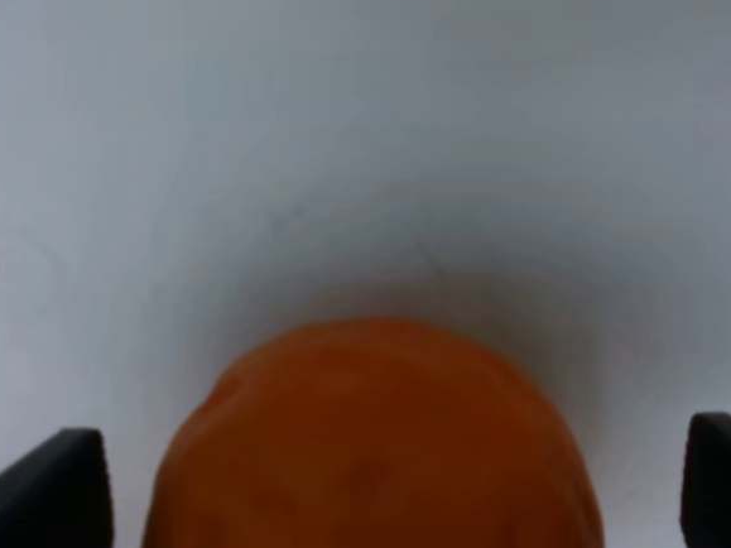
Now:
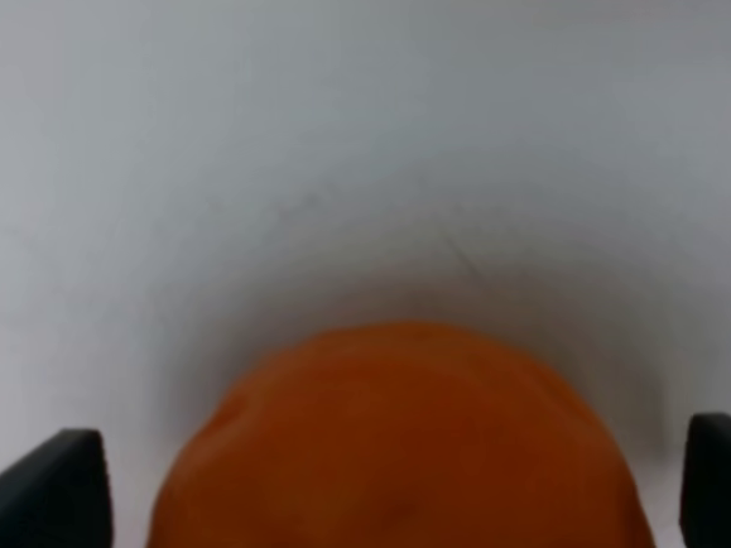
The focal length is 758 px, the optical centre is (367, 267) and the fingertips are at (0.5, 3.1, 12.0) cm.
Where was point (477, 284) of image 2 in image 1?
[443, 285]
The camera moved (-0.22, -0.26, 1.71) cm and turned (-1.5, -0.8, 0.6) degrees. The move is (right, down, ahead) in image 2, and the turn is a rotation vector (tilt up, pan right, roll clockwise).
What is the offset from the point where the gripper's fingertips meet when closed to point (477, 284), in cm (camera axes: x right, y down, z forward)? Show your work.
Match in image 1: (443, 285)
Lens distortion: small
Without the rotation = (443, 285) rotated by (1.5, 0.8, -0.6) degrees = (454, 264)
Shift in x = 454 − 477 = -23 px
Pixels from centre = 454 − 367 = 87 px
Depth = (focal length × move right − pixels from centre × move ahead) ÷ shift = (758 × (-0.22) − 87 × 1.71) ÷ (-23) = (-166.76 − 148.77) ÷ (-23) = -315.53 ÷ (-23) = 13.7 cm
Right of the camera = (x − centre x) × depth ÷ focal length = (477 − 367) × 13.7 ÷ 758 = 2.0 cm
Down from the camera = (y − centre y) × depth ÷ focal length = (284 − 267) × 13.7 ÷ 758 = 0.3 cm
Offset = (right, down, depth) − fingertips = (2.0, 0.3, 13.7) − (0.5, 3.1, 12.0) = (1.5, -2.8, 1.7) cm
If I closed now, would that point be between the fingertips? no
